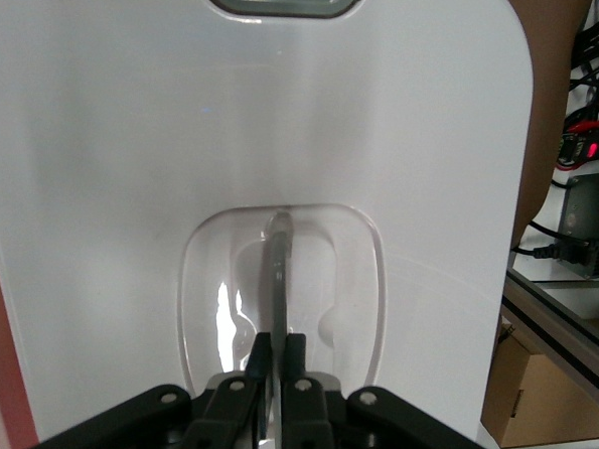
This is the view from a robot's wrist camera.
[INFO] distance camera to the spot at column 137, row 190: 15 centimetres
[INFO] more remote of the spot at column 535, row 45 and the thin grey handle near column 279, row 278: the spot at column 535, row 45
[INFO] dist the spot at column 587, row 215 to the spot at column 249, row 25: 49 centimetres
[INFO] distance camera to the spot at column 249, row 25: 14 centimetres
